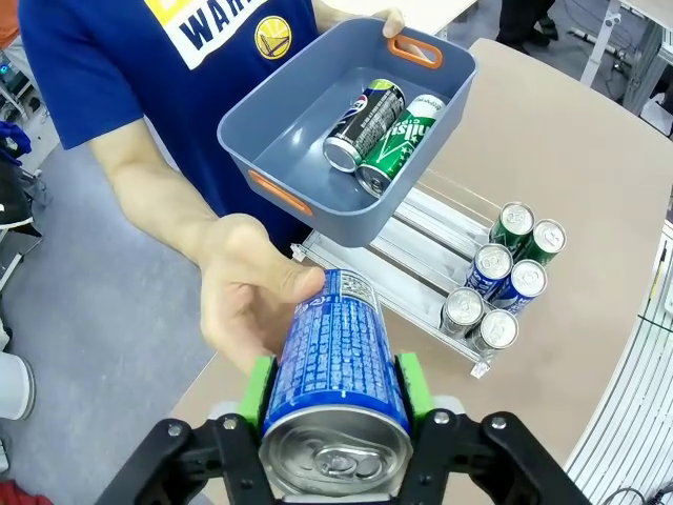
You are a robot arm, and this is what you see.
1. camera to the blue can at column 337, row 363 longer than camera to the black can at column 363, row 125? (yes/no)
no
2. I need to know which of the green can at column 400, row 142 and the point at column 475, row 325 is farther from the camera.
the point at column 475, row 325
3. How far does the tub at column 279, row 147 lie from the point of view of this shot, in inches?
around 17.3 inches
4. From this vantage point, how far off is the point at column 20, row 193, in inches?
around 65.1 inches
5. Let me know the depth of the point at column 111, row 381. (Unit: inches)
around 60.7 inches
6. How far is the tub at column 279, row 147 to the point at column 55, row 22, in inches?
around 12.3 inches
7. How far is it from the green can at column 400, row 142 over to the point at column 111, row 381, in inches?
around 70.8 inches
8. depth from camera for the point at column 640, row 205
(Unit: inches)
around 23.8 inches
